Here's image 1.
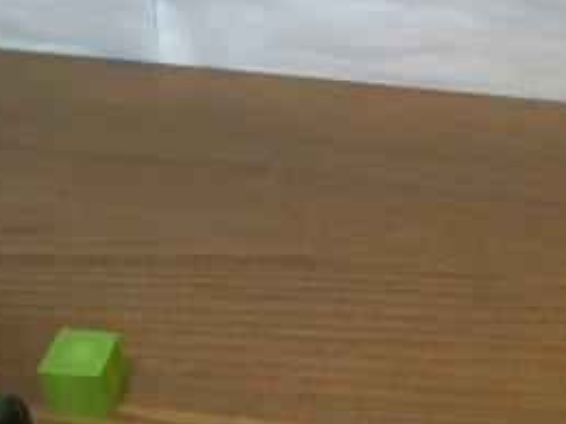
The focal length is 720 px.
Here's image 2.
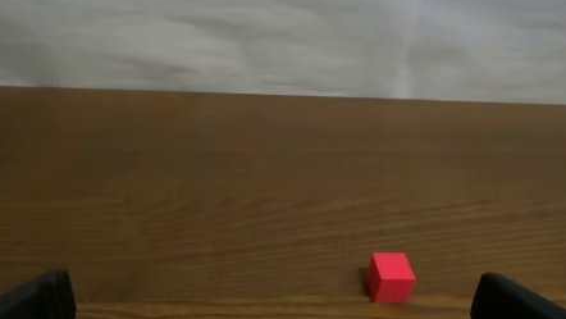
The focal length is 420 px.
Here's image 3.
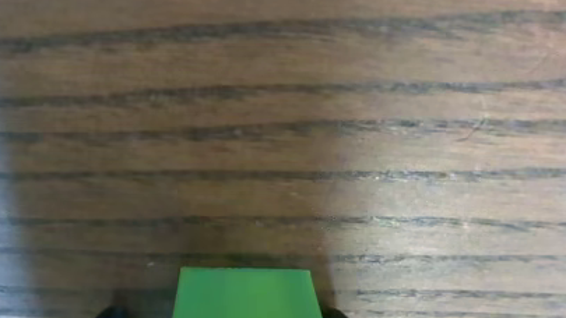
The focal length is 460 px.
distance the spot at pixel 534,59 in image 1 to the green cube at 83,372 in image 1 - 46.0 centimetres
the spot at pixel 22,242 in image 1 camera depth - 43.2 centimetres
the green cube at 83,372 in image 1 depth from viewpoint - 30.9 centimetres
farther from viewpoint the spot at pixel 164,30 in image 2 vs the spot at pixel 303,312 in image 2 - the spot at pixel 164,30 in image 2
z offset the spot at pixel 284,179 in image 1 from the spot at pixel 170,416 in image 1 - 17.6 centimetres
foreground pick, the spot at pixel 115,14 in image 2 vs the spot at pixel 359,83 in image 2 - the spot at pixel 115,14 in image 2
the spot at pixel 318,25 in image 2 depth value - 59.9 centimetres
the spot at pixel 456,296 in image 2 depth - 33.4 centimetres
